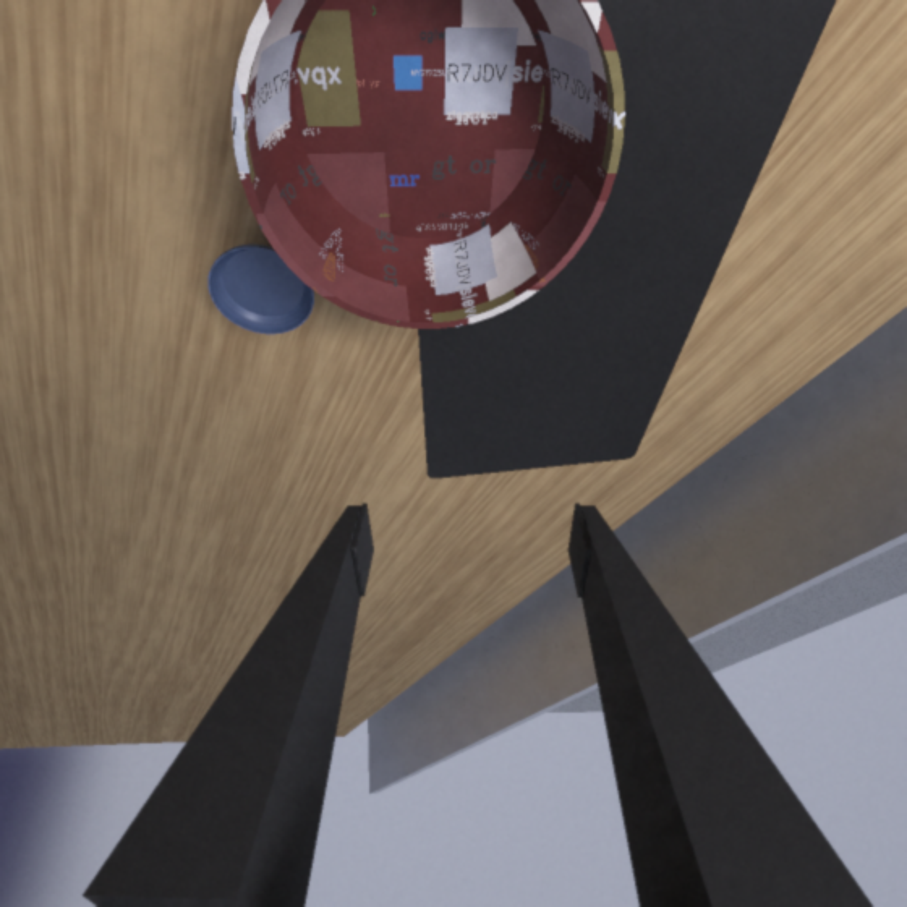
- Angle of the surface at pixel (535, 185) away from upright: 26 degrees
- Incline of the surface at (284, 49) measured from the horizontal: 67 degrees
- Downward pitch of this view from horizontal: 38 degrees
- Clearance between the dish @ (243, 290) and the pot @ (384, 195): 3.5 cm
